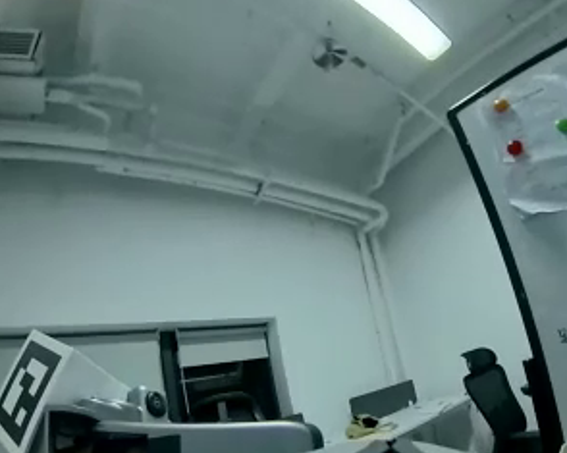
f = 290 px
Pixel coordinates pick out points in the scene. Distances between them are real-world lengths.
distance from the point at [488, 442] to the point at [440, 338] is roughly 1.1 metres
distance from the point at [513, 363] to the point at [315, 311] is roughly 1.8 metres
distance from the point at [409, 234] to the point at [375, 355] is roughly 1.4 metres
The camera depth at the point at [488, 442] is 1.7 metres.
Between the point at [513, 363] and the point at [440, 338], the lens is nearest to the point at [513, 363].
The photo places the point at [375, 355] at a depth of 2.6 metres.
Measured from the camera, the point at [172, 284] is 2.3 metres away.
